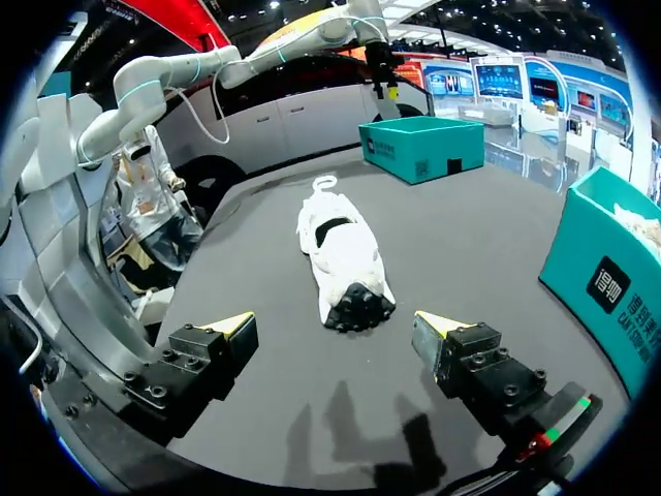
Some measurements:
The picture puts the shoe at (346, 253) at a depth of 0.22 meters.
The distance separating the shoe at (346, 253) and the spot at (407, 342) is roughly 0.12 meters.
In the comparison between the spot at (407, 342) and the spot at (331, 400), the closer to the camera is the spot at (331, 400).
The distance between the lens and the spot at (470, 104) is 4.63 meters.
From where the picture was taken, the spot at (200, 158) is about 2.25 meters away.
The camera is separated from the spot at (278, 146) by 2.46 meters.
